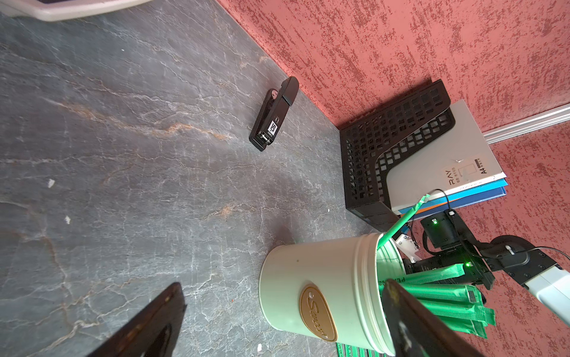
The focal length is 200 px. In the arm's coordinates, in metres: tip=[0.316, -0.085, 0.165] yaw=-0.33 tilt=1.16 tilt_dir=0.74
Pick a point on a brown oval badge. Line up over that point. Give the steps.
Brown oval badge: pixel (315, 314)
Going straight down, the gripper lands at: (160, 289)
Gap right in the image ≈ 0.127 m
Gap up in the image ≈ -0.022 m
Image right, in the arm's axes = (cos(yaw), sin(yaw)) = (cos(-0.33), sin(-0.33)) = (0.946, -0.324)
Image up, in the arm's axes = (-sin(yaw), cos(yaw)) = (0.324, 0.946)
Move = gap right × image right + gap up × image up = 0.127 × (0.946, -0.324) + (-0.022) × (0.324, 0.946) = (0.113, -0.062) m
Target = tip + move = (0.316, -0.085) + (0.113, -0.062) = (0.429, -0.147) m
Distance to move = √(0.113² + (-0.062)²) = 0.129 m
Lined up before the move (within 0.02 m)? 0.129 ≥ 0.02, so no
